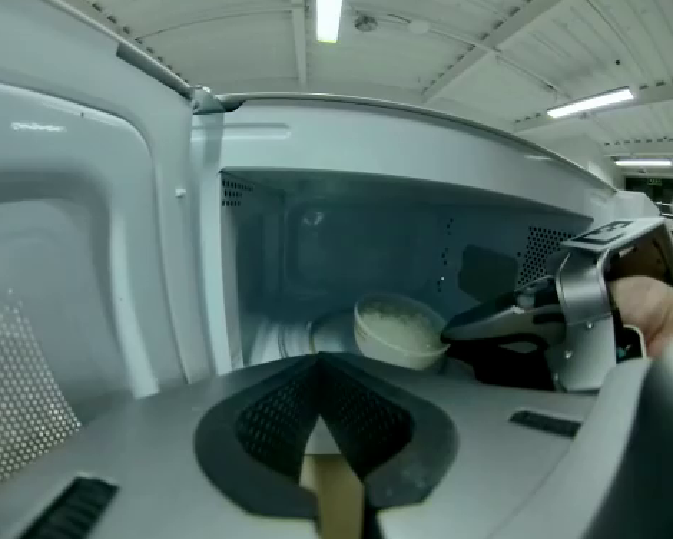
What's the depth of the spot at pixel column 287, row 330 in this frame? Reply in plain English.
By my estimate, the spot at pixel column 287, row 330 is 26.7 cm from the camera.

Looking at this photo, is the spot at pixel column 291, row 307 or the spot at pixel column 355, row 274 farther from where the picture was taken? Reply in plain English.
As for the spot at pixel column 291, row 307 and the spot at pixel column 355, row 274, the farther away is the spot at pixel column 355, row 274.

Is the spot at pixel column 347, row 425 farther from the camera than the spot at pixel column 408, row 290?
no

Which one's further back, the spot at pixel column 322, row 231 or the spot at pixel column 378, row 430? Reply in plain English.
Out of the spot at pixel column 322, row 231 and the spot at pixel column 378, row 430, the one further from the camera is the spot at pixel column 322, row 231.

how far the spot at pixel column 287, row 330 from the spot at pixel column 291, row 307
Reply in plain English.
The spot at pixel column 287, row 330 and the spot at pixel column 291, row 307 sit about 5.6 cm from each other.

Roughly how far is the spot at pixel column 347, row 425 from the spot at pixel column 408, row 290 in the actual scene? Reply in plain English.
A straight line from the spot at pixel column 347, row 425 to the spot at pixel column 408, row 290 would be 34.2 cm long.

